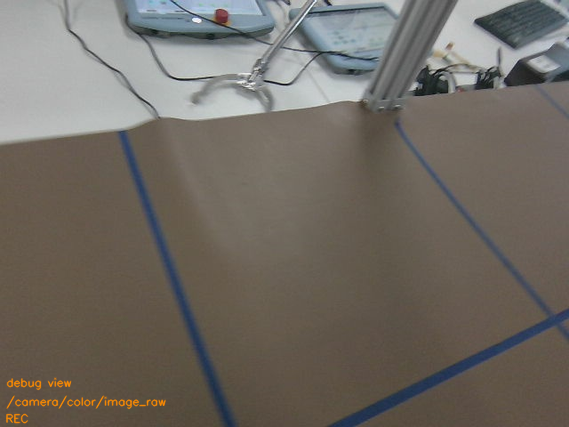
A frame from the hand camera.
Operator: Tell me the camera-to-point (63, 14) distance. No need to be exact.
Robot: Estimated at 785 millimeters.
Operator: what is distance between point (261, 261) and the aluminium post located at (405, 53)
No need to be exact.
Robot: My estimate is 348 millimeters.
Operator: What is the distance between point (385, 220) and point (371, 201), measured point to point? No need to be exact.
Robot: 33 millimeters or so.
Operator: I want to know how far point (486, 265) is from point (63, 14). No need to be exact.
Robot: 853 millimeters
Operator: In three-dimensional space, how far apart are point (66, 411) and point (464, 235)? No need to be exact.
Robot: I'd say 478 millimeters.
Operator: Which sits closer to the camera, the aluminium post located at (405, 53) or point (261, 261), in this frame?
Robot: I'd say point (261, 261).
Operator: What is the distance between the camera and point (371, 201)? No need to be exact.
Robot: Looks like 539 millimeters.
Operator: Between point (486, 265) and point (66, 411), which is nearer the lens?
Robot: The closer one is point (66, 411).
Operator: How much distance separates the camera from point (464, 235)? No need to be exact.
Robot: That's 540 millimeters.
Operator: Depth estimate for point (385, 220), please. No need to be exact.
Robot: It's about 524 millimeters away.
